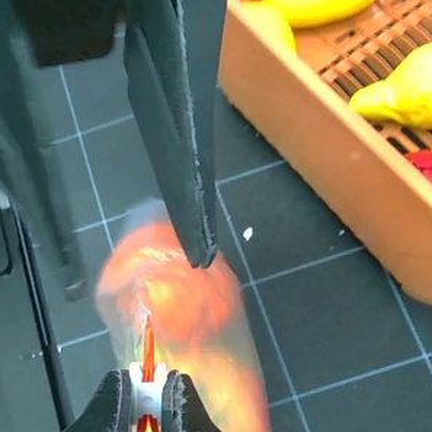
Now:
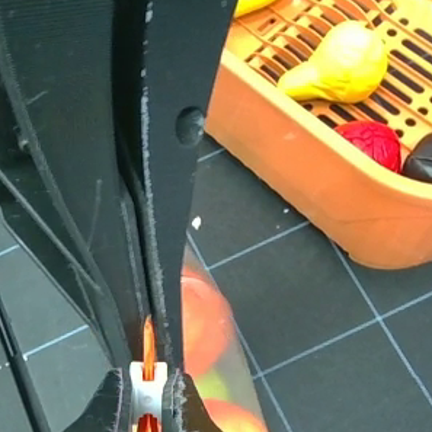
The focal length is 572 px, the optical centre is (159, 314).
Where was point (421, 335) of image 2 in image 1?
out of view
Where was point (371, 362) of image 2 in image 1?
[411, 401]
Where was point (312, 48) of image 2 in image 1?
[390, 67]
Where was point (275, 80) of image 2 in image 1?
[347, 96]
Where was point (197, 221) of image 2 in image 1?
[248, 232]
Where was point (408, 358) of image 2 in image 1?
out of view
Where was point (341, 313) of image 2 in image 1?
[386, 345]
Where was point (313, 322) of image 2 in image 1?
[356, 351]
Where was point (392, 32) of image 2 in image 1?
out of view
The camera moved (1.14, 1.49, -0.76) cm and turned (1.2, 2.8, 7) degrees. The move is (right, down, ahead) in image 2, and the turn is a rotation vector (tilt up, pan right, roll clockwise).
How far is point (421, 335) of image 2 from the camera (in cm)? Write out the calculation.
Match in image 1: out of view, so can't triangulate
Estimated depth ≈ 45.9 cm
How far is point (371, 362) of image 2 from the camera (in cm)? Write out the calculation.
Match in image 1: (411, 401)
Lens distortion: small
Without the rotation = (411, 401) rotated by (-1.2, -2.8, -7) degrees = (388, 382)
Disparity in y = 382 - 362 = 20 px
Pixels from centre = 382 - 314 = 68 px
Depth = (focal length * move down - pixels from centre * move ahead) / disparity = (572 * 1.49 - 68 * (-0.76)) / 20 = (852.28 - (-51.68)) / 20 = 903.96 / 20 = 45.2 cm
